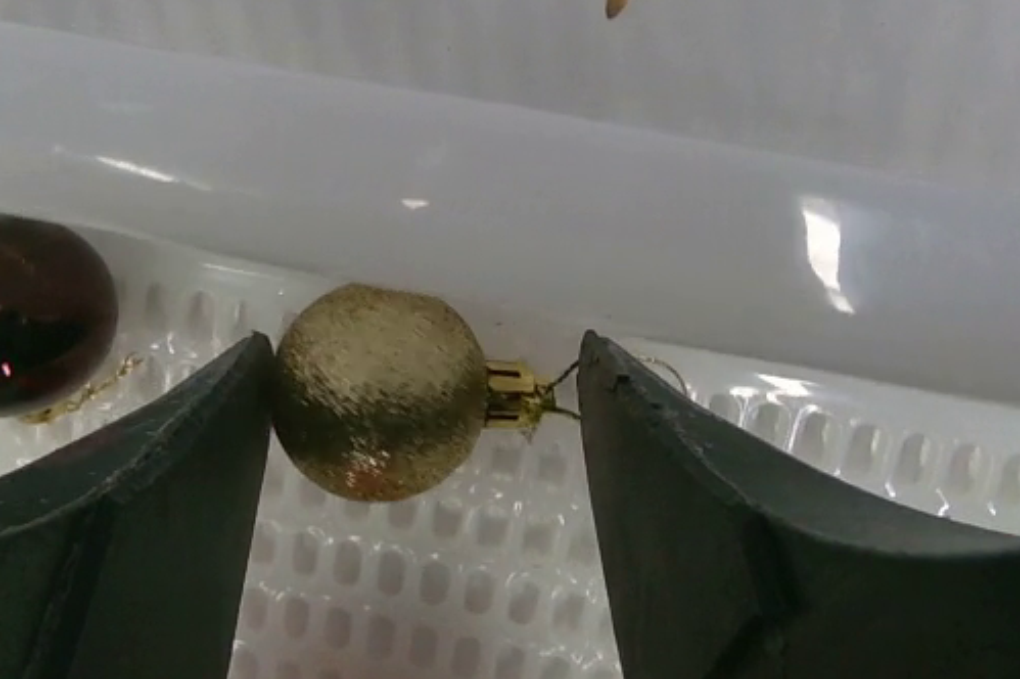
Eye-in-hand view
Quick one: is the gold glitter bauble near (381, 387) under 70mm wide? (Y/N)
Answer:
Y
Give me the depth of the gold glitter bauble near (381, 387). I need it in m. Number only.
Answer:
0.128
